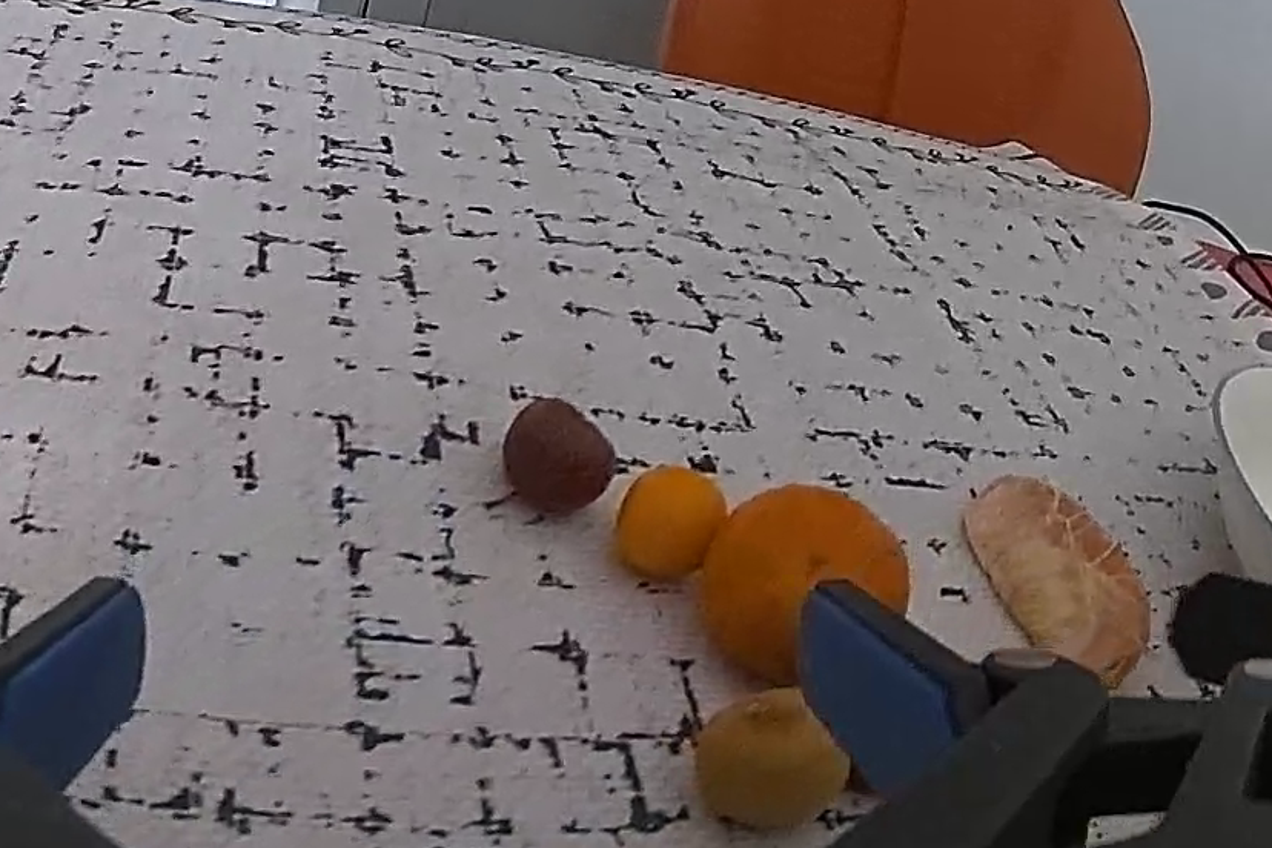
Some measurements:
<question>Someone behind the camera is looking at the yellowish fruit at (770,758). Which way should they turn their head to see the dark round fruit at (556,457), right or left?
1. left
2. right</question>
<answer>1. left</answer>
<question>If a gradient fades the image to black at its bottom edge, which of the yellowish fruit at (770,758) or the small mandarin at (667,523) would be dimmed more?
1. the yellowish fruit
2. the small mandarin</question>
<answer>1. the yellowish fruit</answer>
